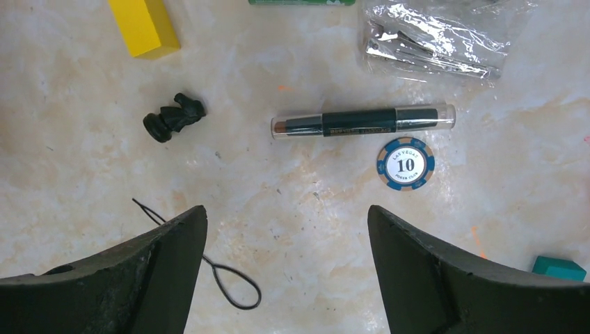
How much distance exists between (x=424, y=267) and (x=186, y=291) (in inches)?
3.47

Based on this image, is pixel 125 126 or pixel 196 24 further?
pixel 125 126

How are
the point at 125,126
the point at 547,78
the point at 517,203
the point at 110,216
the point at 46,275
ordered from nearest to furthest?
the point at 46,275, the point at 547,78, the point at 517,203, the point at 125,126, the point at 110,216

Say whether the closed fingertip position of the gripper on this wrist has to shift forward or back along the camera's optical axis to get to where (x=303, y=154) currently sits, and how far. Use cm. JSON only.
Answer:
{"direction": "forward", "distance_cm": 8.1}

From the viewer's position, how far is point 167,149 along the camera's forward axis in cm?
24.6

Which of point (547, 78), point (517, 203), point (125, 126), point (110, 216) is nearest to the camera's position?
point (547, 78)

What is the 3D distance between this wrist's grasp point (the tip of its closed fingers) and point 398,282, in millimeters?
62

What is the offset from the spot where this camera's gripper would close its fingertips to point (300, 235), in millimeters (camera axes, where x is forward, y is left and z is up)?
(101, -9, -35)

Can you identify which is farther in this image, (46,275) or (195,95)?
(195,95)

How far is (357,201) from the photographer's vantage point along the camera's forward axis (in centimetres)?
23.3

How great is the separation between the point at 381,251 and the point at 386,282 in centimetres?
1.2

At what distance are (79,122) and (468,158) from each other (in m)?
0.31

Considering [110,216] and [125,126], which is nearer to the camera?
[125,126]

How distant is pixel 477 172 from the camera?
0.21 m

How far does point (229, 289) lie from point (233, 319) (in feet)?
0.11

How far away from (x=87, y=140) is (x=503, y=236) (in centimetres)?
34.4

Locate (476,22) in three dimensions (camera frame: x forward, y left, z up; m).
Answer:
(0.184, -0.112, 0.091)

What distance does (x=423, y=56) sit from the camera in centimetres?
19.3

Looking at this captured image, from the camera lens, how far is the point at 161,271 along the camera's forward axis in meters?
0.10

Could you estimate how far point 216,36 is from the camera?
8.46 inches

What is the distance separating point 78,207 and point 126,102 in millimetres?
118

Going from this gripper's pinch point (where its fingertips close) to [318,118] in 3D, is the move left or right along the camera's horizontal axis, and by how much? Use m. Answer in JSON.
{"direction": "right", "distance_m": 0.020}

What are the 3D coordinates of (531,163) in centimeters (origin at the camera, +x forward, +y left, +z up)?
(20.6, -16.3, 0.4)

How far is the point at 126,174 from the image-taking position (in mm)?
259

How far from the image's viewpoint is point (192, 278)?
4.89 inches

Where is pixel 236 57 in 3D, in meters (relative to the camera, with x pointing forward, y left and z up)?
(0.217, 0.042, 0.081)

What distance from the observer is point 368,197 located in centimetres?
23.1
